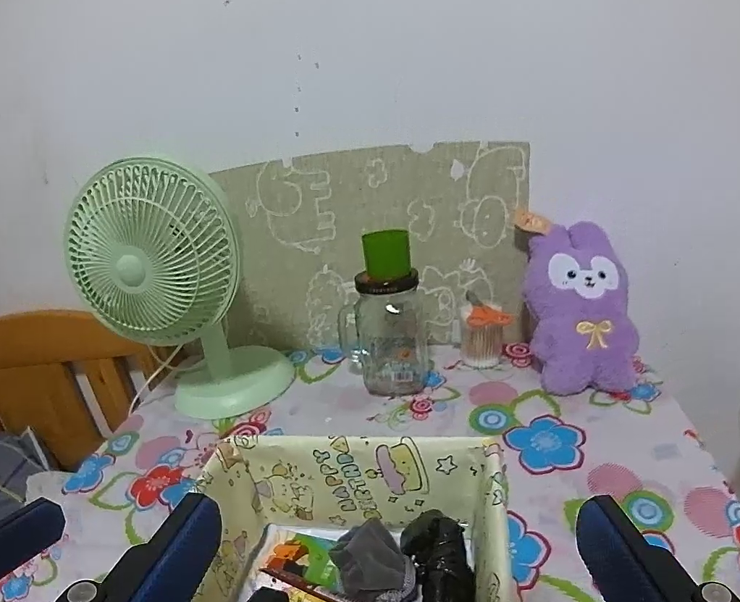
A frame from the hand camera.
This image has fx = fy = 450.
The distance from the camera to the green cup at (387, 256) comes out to 18.7 inches.
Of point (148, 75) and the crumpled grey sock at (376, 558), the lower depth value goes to the crumpled grey sock at (376, 558).
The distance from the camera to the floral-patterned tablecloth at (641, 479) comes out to 12.8 inches.
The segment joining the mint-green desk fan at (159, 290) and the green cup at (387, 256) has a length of 9.4 inches.
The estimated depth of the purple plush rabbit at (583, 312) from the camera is 18.4 inches.
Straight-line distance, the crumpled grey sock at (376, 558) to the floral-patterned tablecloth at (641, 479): 10.3 inches.
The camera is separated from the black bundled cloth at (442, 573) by 8.8 inches.
